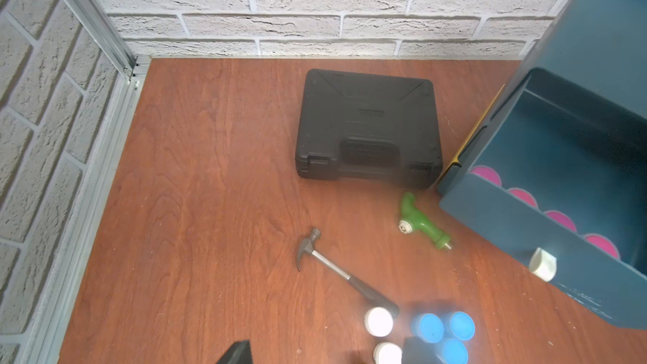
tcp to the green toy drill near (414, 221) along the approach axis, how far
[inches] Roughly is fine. around 11 inches
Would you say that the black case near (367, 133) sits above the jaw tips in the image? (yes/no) yes
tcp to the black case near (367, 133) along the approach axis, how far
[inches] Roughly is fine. around 14 inches
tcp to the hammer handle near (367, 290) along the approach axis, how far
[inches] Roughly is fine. around 8 inches
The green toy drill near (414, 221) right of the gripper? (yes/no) yes
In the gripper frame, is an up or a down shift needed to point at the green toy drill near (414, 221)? down
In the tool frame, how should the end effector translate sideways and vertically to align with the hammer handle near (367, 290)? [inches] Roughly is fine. right: 2 inches, down: 7 inches
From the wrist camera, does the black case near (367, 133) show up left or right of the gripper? right
